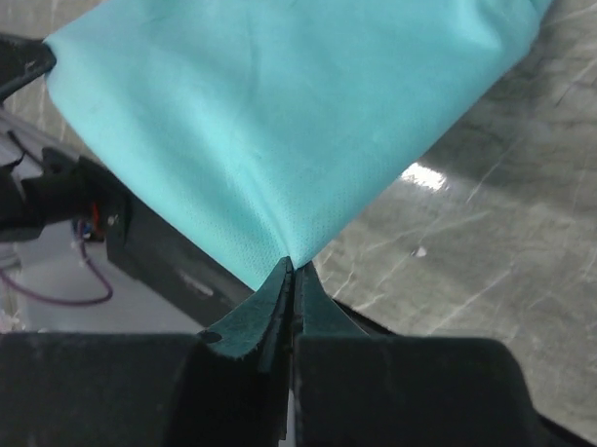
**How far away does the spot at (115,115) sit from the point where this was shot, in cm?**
Close to 19.8 cm.

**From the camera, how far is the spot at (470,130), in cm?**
22.8 cm, roughly.

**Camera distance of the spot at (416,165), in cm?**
I'd estimate 25.3 cm.

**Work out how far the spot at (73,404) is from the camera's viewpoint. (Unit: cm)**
I'd estimate 3.1 cm.

